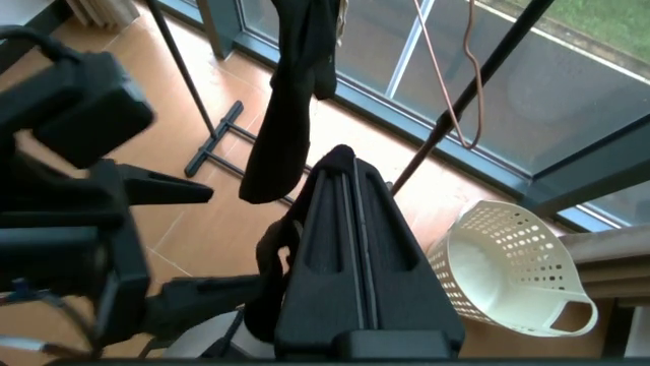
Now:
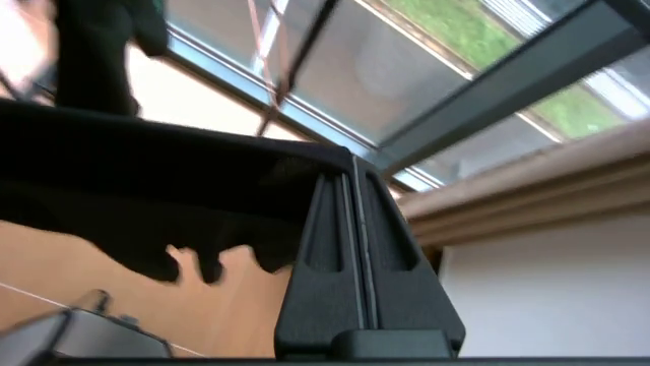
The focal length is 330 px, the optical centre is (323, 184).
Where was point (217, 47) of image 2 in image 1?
[364, 82]
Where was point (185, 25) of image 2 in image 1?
[336, 66]
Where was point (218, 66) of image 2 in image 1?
[366, 100]
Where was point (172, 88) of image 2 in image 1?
[324, 122]
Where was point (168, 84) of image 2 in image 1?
[320, 119]
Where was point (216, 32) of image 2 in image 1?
[364, 68]
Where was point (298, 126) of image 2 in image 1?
[440, 154]
